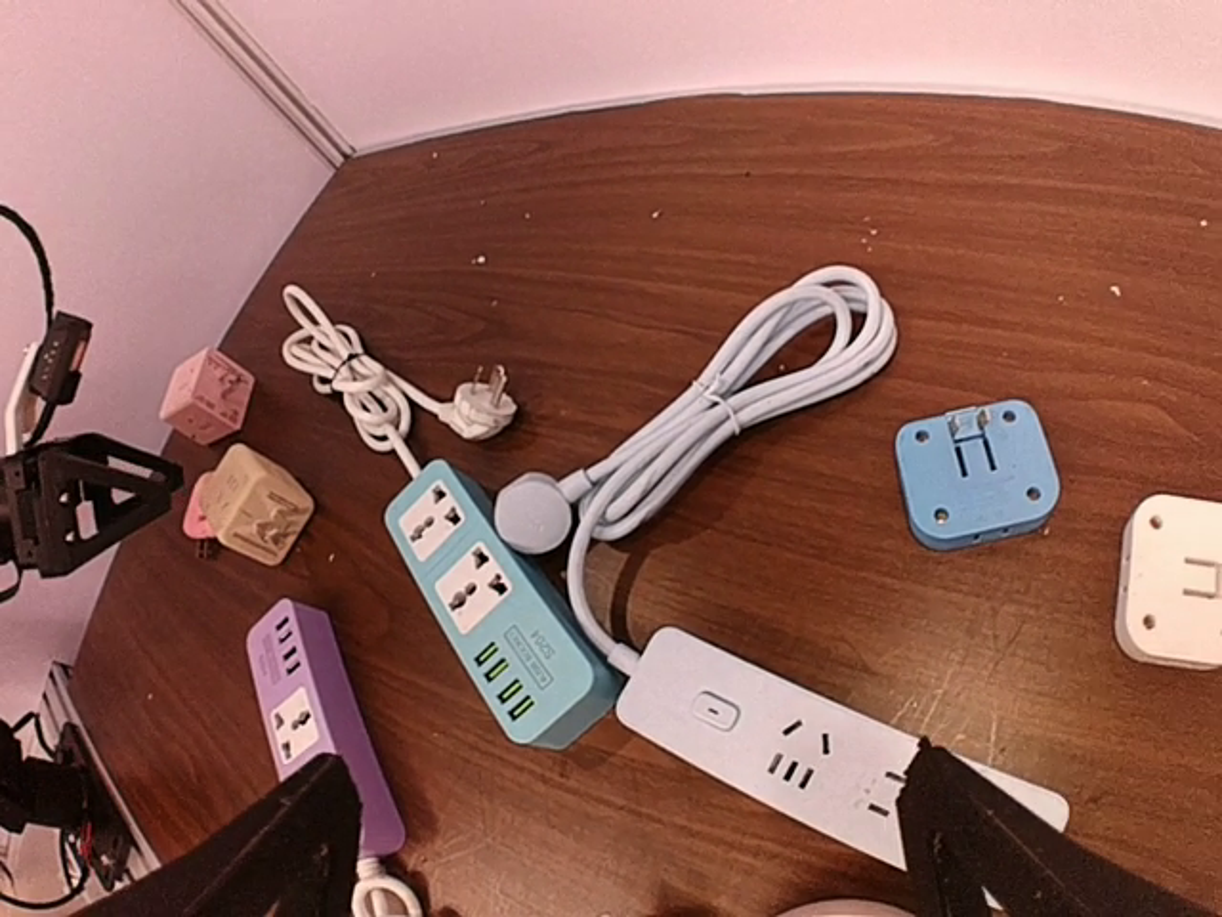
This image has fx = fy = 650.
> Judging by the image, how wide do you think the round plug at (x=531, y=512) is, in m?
0.034 metres
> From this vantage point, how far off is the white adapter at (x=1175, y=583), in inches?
7.0 inches
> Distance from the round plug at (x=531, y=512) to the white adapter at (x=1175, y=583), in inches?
11.0 inches
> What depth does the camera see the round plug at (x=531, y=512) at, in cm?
29.9 centimetres
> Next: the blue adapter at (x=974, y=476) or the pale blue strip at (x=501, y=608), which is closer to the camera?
the blue adapter
